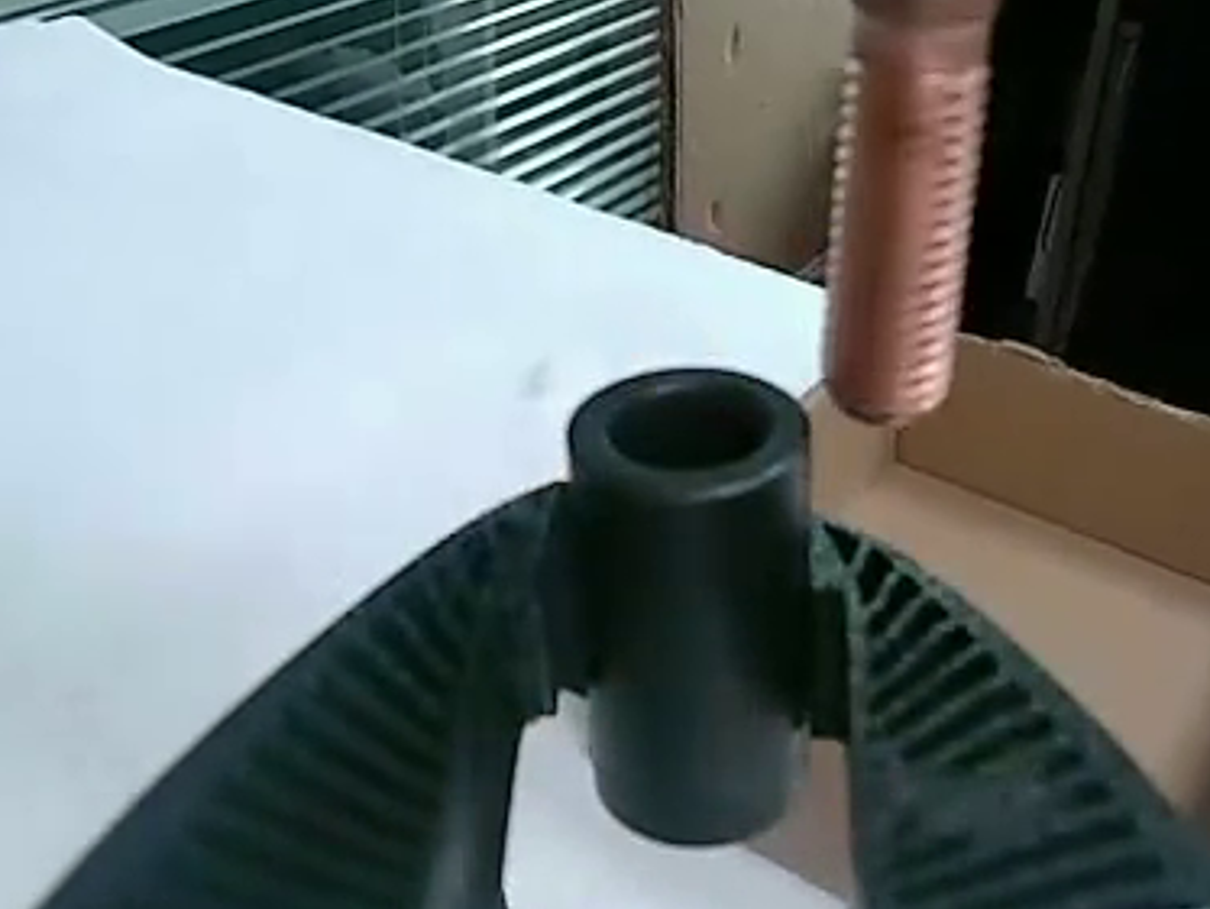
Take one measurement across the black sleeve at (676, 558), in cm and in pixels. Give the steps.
Physical size ≈ 4.4 cm
Edges: (668, 370), (690, 845)
Size in pixels = √((690 − 668)² + (845 − 370)²) = 476 px
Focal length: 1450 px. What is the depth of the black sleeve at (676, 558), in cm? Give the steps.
Depth = focal length × physical size / size in pixels = 1450 × 4.4 / 476 = 13.4 cm
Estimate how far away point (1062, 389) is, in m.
0.40
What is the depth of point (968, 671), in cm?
10.8
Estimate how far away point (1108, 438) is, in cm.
40.2
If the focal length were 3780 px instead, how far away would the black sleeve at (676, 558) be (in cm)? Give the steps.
Depth = focal length × physical size / size in pixels = 3780 × 4.4 / 476 = 34.9 cm
